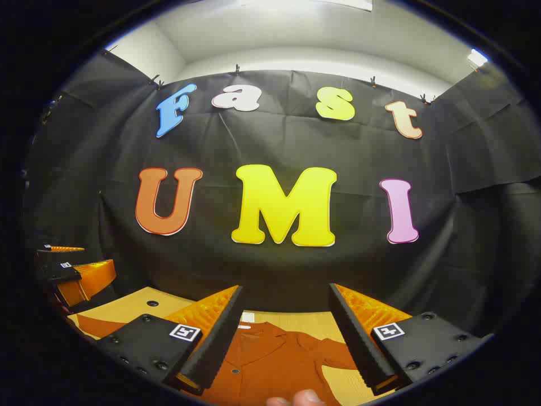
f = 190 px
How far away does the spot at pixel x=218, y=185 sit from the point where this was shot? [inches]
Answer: About 25.0 inches from the camera.
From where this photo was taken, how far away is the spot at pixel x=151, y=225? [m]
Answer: About 0.600 metres from the camera.
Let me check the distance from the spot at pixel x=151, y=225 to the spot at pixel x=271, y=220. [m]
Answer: Around 0.481 metres.
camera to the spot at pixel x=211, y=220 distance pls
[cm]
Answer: 61.2 centimetres.
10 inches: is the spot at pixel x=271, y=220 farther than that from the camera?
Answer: Yes.
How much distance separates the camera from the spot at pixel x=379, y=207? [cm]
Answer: It's roughly 60.5 centimetres from the lens.
